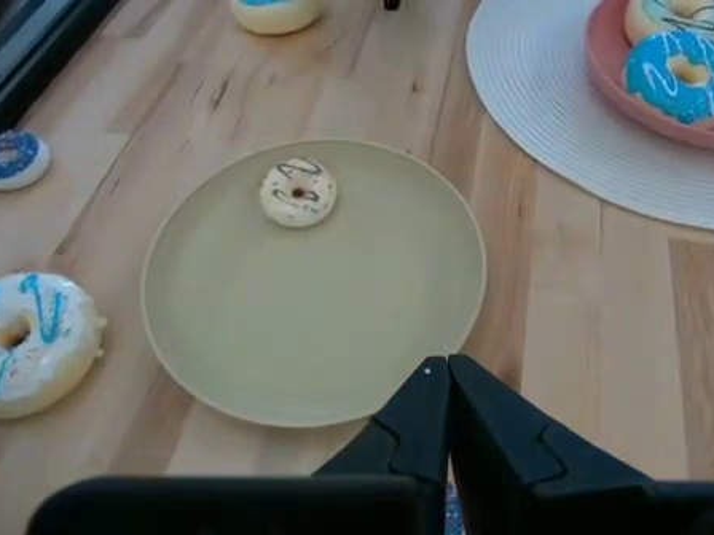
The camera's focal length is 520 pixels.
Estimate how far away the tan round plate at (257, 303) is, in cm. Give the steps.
True size ≈ 19.8 cm
Edges: (177, 382), (445, 179)
Size in pixels = √((445 - 177)² + (382 - 179)²) = 336 px
Distance = focal length × true size / size in pixels = 520 × 19.8 / 336 = 30.6 cm
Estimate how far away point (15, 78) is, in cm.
40.3
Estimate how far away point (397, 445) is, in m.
0.067
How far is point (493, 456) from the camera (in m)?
0.070
